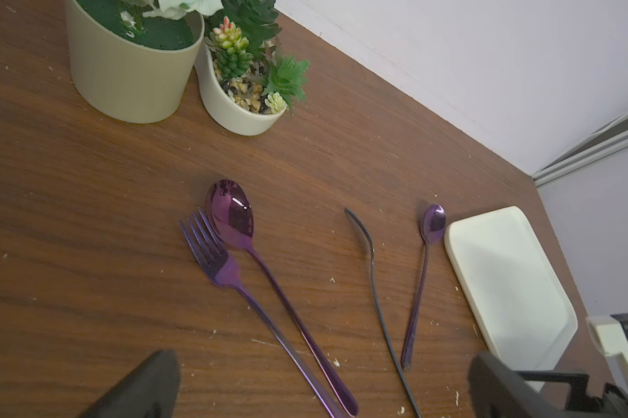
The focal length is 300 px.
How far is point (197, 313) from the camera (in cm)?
22.6
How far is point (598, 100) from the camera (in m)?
0.624
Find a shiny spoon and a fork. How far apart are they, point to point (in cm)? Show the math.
Shiny spoon: pixel (432, 226), depth ~ 42.2 cm
Fork: pixel (217, 262), depth ~ 24.6 cm
Difference in the image plane ~ 24.1 cm
Depth difference = 42.2 - 24.6 = 17.6 cm
Distance = sqrt(difference in the image plane**2 + depth difference**2) = sqrt(24.1**2 + 17.6**2) = 29.8 cm
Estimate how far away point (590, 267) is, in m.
0.690
